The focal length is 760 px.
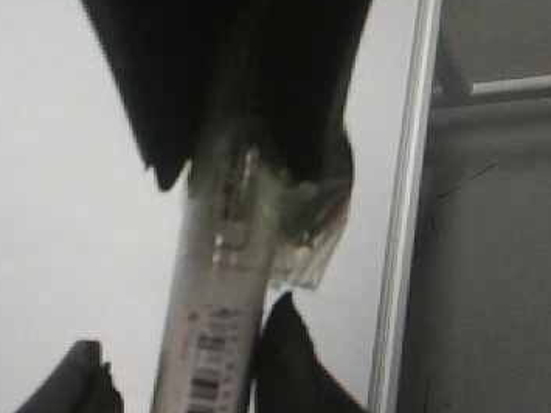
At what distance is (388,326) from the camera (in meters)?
0.43

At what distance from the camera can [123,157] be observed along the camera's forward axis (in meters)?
0.37

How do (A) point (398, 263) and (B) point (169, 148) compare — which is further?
(A) point (398, 263)

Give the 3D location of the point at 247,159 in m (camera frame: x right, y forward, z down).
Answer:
(-0.004, 0.112, -0.007)

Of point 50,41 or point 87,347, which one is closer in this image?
point 87,347

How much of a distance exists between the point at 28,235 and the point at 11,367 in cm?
6.0

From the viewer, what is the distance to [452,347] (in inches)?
45.50

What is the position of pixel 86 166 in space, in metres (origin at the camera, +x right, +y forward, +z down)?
(-0.091, 0.360, -0.019)

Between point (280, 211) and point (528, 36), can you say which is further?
point (528, 36)

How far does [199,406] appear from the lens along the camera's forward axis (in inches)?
4.20

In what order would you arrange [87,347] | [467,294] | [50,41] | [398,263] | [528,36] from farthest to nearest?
1. [528,36]
2. [467,294]
3. [398,263]
4. [50,41]
5. [87,347]

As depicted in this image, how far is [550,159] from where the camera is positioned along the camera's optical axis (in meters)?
1.22

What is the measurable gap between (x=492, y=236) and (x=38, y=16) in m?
0.96

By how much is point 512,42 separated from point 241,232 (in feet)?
4.40

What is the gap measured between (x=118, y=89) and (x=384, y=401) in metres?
0.34

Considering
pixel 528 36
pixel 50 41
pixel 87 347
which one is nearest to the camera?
pixel 87 347

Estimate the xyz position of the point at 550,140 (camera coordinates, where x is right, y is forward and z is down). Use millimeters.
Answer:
(416, 1230, -100)

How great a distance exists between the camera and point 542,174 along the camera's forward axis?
121.2 cm

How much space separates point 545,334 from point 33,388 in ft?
3.02

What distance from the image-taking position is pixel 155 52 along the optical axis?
0.10 metres

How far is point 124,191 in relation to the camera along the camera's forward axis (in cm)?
36.8

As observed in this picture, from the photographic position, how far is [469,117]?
4.301ft

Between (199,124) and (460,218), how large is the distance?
3.835ft
